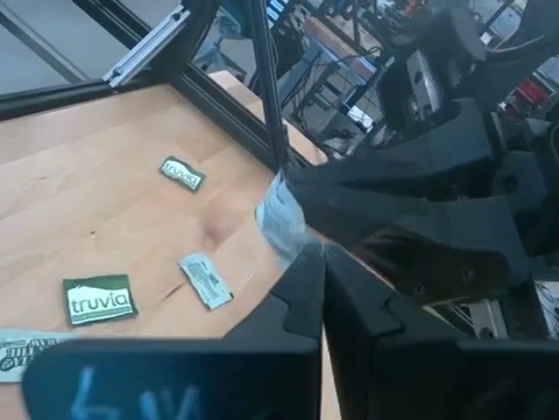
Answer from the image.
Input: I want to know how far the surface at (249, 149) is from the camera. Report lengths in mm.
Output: 586 millimeters
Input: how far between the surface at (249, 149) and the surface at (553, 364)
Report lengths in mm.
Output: 567 millimeters
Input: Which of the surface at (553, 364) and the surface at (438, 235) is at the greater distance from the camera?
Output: the surface at (438, 235)
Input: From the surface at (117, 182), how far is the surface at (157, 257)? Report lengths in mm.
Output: 95 millimeters
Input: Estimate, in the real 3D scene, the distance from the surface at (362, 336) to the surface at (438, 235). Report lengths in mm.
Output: 80 millimeters
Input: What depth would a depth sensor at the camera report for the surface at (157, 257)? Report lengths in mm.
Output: 357 millimeters
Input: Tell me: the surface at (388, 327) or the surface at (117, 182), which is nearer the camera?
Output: the surface at (388, 327)
